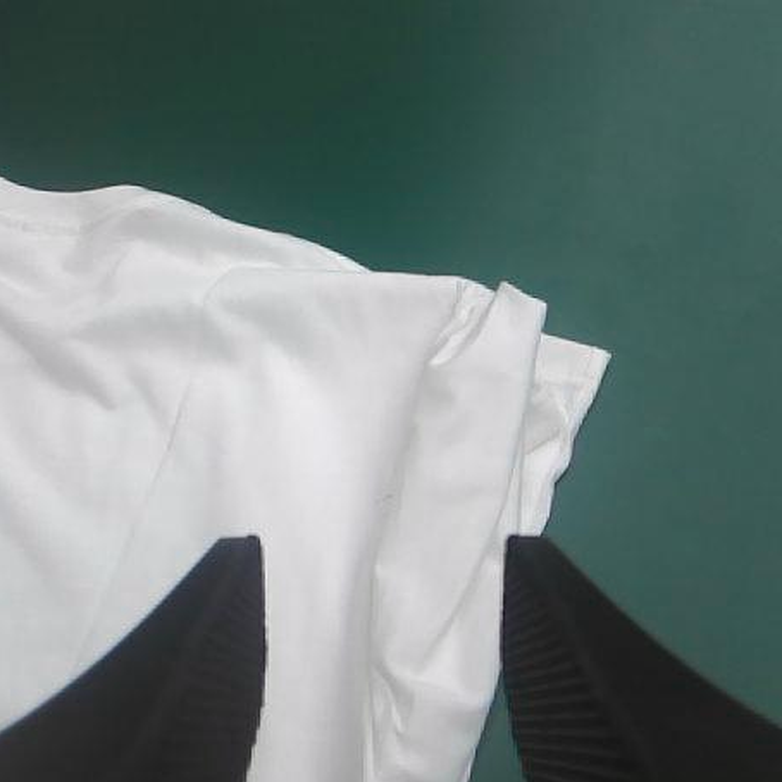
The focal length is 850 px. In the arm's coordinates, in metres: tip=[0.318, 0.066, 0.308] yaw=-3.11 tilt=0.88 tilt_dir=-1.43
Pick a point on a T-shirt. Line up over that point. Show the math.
T-shirt: pixel (76, 395)
Going straight down, the gripper lands at: (439, 754)
Offset right in the image ≈ -0.172 m
Offset up in the image ≈ 0.162 m
Image right, in the arm's axes = (cos(yaw), sin(yaw)) = (cos(-3.11), sin(-3.11)) = (-1.000, -0.032)
Image up, in the arm's axes = (-sin(yaw), cos(yaw)) = (0.032, -1.000)
Move = offset right * image right + offset up * image up = -0.172 * (-1.000, -0.032) + 0.162 * (0.032, -1.000) = (0.177, -0.156) m
Target = tip + move = (0.318, 0.066) + (0.177, -0.156) = (0.495, -0.090) m
Length of the move = sqrt(0.177^2 + (-0.156)^2) = 0.236 m
Lined up before the move (within 0.02 m)? 0.236 >= 0.02, so no
